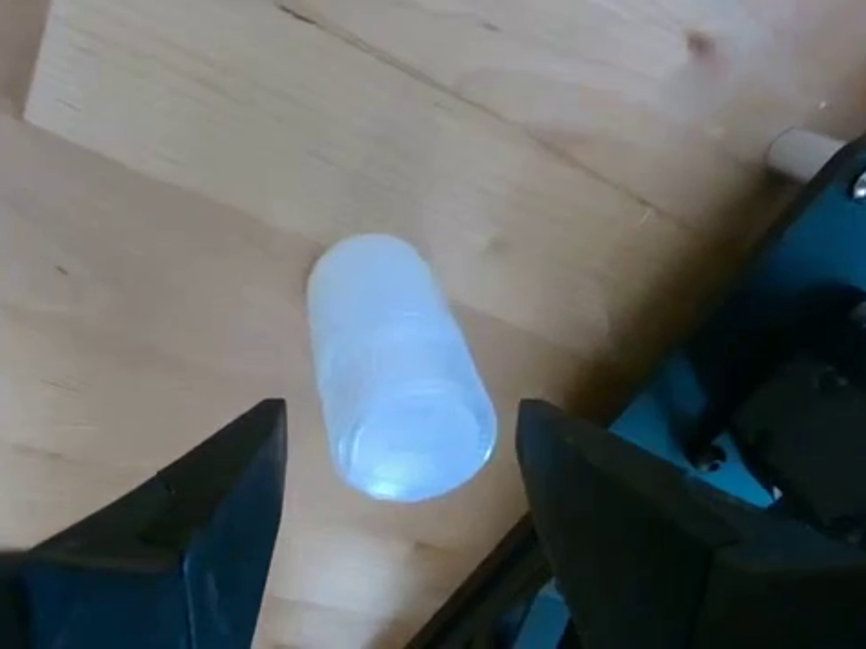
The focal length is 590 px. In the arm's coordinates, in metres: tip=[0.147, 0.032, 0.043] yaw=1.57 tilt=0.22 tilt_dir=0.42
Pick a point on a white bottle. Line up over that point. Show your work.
White bottle: at (410, 420)
Where the gripper would land: (416, 416)
Gap right in the image ≈ -0.001 m
Gap up in the image ≈ -0.001 m
Image right, in the arm's axes = (cos(yaw), sin(yaw)) = (cos(1.57), sin(1.57)) = (0.001, 1.000)
Image up, in the arm's axes = (-sin(yaw), cos(yaw)) = (-1.000, 0.001)
Move = gap right * image right + gap up * image up = -0.001 * (0.001, 1.000) + (-0.001) * (-1.000, 0.001) = (0.001, -0.001) m
Target = tip + move = (0.147, 0.032) + (0.001, -0.001) = (0.148, 0.031) m
Distance to move = sqrt(0.001^2 + (-0.001)^2) = 0.001 m
Lined up already (within 0.02 m)? 0.001 < 0.02, so yes
